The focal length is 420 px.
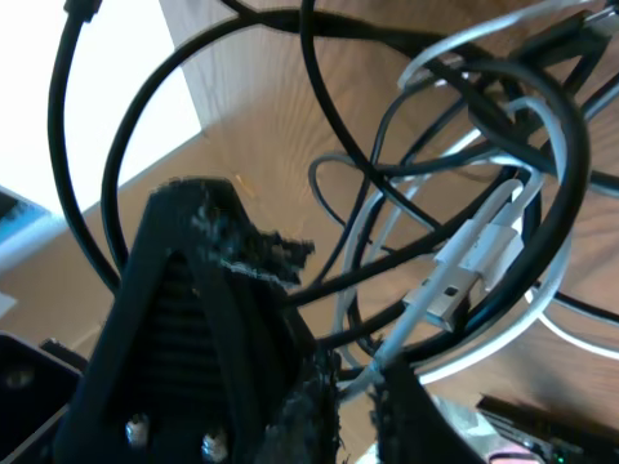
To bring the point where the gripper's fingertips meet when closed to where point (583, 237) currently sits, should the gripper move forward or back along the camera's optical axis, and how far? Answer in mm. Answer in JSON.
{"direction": "forward", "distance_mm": 135}

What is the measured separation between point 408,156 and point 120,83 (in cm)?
57.2

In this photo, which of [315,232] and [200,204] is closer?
[200,204]

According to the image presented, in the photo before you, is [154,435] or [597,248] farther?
[597,248]

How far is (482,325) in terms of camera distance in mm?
92

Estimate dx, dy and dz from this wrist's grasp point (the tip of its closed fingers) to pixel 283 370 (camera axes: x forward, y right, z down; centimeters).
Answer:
(0.7, -1.3, -0.1)

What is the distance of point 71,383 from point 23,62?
0.546 metres

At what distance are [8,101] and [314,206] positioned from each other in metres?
0.433

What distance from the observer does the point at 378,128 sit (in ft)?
1.085

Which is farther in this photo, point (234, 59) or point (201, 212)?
point (234, 59)

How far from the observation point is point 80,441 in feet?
0.351

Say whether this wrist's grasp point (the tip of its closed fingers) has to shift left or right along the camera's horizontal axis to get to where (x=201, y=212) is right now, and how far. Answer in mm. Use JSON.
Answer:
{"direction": "left", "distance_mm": 31}

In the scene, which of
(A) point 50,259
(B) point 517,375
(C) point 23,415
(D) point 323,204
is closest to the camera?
(C) point 23,415

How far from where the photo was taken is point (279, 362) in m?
0.102

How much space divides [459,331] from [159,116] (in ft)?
2.790

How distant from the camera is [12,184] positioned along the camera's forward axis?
0.729 metres

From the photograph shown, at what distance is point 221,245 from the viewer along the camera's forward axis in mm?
97

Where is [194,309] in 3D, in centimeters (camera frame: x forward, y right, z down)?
(10.2, -2.7, 1.9)

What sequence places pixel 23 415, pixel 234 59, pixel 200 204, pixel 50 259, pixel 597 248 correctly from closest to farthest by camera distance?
pixel 200 204 → pixel 23 415 → pixel 597 248 → pixel 234 59 → pixel 50 259

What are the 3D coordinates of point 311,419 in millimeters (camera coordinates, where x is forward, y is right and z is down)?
(68, 0, 30)

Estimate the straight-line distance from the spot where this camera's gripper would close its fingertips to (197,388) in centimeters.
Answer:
3.6

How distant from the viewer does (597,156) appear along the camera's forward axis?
0.187 meters

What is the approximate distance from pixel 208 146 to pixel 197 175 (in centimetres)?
7.7

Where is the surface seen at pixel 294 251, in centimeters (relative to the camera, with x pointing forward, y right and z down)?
(10.8, -0.4, 0.5)

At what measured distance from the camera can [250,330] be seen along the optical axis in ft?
0.324

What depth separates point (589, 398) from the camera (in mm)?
345

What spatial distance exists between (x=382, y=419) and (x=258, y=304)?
0.044m
